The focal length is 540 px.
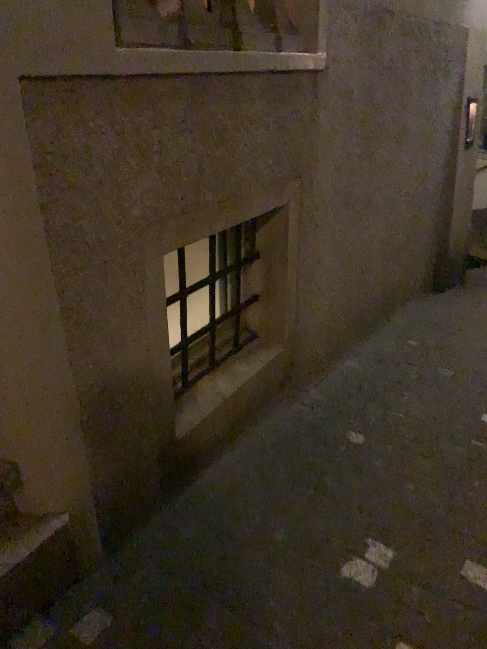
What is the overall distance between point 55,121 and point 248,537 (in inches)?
55.6

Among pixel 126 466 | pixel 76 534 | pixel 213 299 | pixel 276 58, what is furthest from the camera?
pixel 213 299

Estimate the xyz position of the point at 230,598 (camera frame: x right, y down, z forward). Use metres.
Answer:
(-0.03, 0.83, 1.59)

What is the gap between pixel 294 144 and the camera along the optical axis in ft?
7.20

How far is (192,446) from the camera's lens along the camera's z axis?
2061 mm

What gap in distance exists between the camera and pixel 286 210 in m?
2.28

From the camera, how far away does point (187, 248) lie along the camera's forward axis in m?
1.98

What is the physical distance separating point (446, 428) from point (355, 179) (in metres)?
1.37

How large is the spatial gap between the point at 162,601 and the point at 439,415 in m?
1.78

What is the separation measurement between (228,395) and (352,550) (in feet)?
2.44

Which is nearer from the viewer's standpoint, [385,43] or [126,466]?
[126,466]

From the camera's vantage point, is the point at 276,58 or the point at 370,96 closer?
the point at 276,58

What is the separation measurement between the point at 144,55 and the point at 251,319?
1378 mm

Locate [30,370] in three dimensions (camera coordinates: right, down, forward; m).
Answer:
(-0.51, 0.13, 1.30)

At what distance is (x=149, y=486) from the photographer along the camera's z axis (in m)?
1.79

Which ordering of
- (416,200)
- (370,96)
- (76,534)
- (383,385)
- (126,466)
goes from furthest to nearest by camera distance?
(416,200) → (383,385) → (370,96) → (126,466) → (76,534)

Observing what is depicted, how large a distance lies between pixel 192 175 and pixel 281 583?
1.29 meters

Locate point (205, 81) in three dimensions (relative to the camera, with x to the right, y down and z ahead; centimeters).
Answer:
(-11, -71, 162)

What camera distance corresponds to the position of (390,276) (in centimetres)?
392

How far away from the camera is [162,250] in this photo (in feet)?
5.21

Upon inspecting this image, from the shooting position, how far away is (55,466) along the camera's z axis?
1.43 meters

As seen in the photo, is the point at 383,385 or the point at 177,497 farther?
the point at 383,385

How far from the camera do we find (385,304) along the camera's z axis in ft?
13.3
